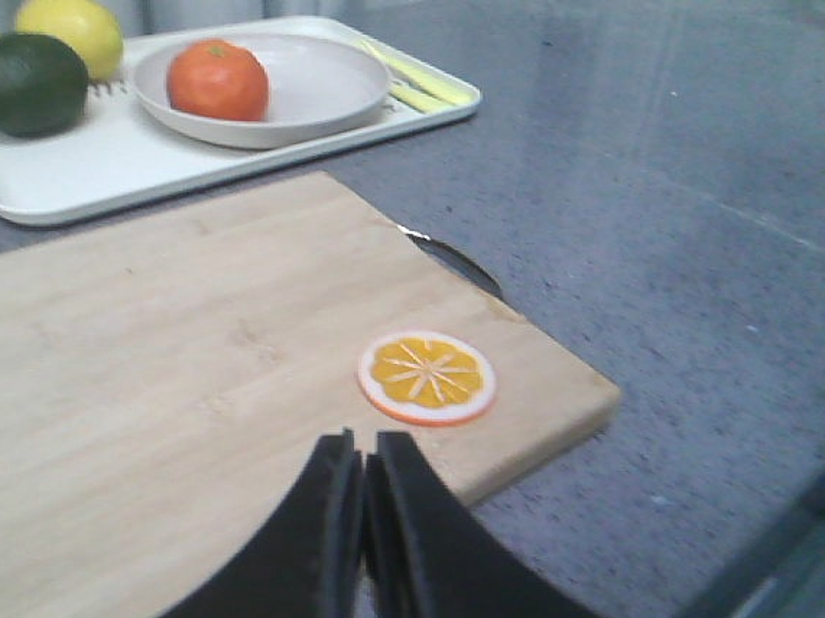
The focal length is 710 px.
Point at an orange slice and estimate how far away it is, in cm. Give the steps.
Location: (428, 379)
Endpoints: (357, 378), (494, 378)
Span in pixels = 494 - 357 = 137 px
Physical span ≈ 5.8 cm
Depth = focal length · physical span / span in pixels = 710 · 5.8 / 137 = 30.1 cm
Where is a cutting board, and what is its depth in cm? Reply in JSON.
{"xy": [120, 390], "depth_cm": 29.1}
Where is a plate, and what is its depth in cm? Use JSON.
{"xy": [328, 87], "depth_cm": 61.0}
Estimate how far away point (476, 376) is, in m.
0.300
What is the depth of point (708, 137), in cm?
55.2
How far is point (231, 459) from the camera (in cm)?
26.5
